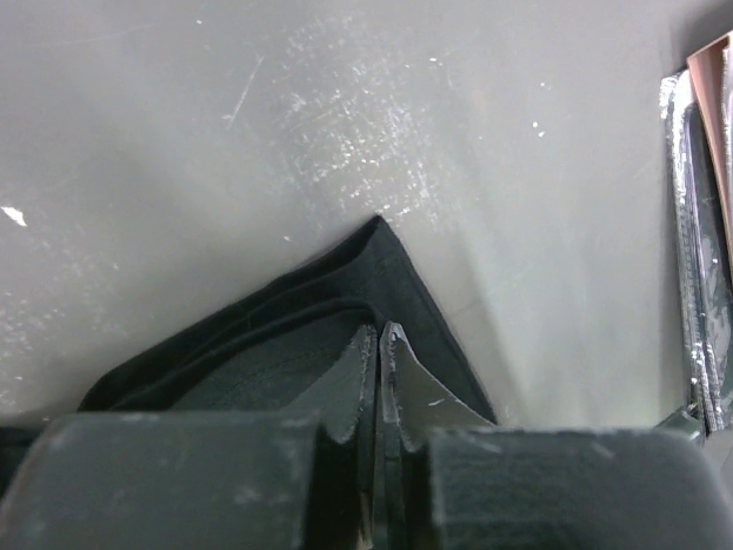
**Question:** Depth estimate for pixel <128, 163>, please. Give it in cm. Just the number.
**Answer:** 13.6

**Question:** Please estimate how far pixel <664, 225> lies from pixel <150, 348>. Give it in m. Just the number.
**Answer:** 0.246

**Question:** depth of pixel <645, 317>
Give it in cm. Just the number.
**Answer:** 25.7

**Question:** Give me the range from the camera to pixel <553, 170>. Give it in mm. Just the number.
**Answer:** 194

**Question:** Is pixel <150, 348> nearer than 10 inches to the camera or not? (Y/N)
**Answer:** Y

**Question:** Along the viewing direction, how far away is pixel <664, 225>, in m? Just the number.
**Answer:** 0.234

